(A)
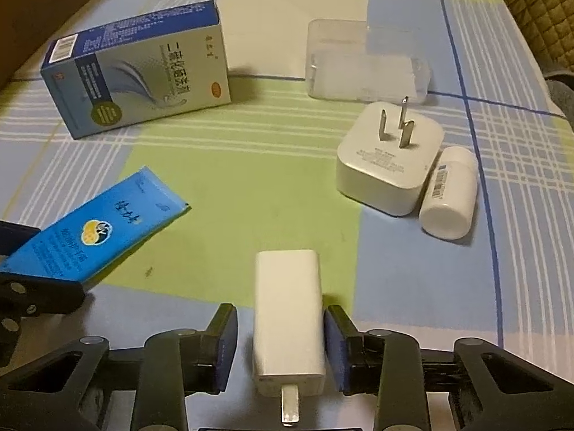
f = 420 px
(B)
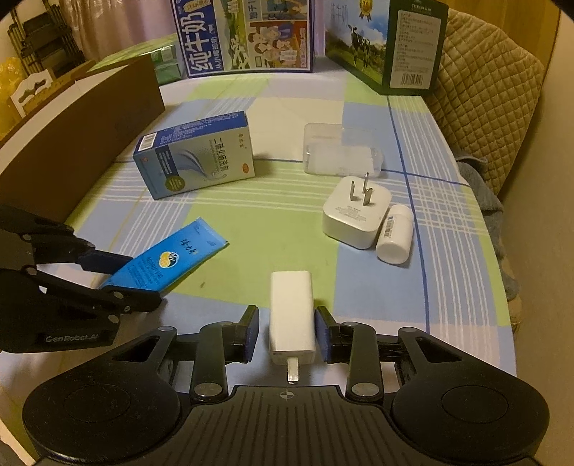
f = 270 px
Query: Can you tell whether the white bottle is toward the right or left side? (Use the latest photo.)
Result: right
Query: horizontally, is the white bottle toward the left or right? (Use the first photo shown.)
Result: right
